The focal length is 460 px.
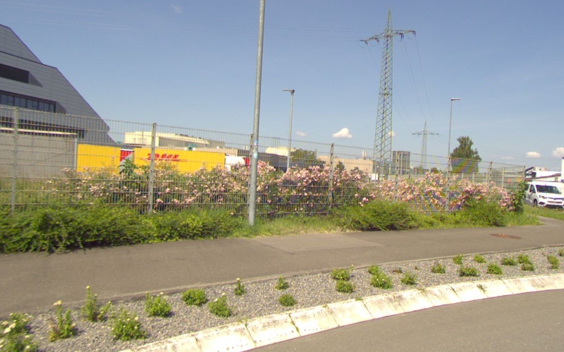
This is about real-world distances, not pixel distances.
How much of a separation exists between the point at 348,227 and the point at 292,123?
10140mm

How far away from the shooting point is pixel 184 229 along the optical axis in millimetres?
8230

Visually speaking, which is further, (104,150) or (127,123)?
(104,150)

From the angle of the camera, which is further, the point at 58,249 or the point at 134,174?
the point at 134,174

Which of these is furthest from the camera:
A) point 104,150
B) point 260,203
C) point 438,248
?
point 104,150

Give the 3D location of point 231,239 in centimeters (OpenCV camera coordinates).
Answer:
(-89, 109, 830)

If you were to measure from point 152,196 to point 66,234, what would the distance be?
194 centimetres

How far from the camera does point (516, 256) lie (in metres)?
8.64

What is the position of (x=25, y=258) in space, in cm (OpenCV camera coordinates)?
(-334, 104, 610)

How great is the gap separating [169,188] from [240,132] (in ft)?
6.18

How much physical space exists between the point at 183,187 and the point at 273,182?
219 cm

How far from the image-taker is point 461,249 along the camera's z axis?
347 inches

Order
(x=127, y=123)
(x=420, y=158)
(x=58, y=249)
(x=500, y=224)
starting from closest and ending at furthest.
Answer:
(x=58, y=249)
(x=127, y=123)
(x=420, y=158)
(x=500, y=224)

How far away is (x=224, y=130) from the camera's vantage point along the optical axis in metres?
9.40

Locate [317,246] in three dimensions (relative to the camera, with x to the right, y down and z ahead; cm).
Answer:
(61, 119, 811)

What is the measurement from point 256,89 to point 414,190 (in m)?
8.50

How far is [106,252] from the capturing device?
6.73 metres

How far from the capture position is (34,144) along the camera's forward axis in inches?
858

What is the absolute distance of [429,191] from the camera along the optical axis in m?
15.4

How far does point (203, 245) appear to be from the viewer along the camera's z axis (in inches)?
298

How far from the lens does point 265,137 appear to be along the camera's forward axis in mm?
10027

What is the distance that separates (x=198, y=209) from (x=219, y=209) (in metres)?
0.45

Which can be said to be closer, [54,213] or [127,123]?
[54,213]
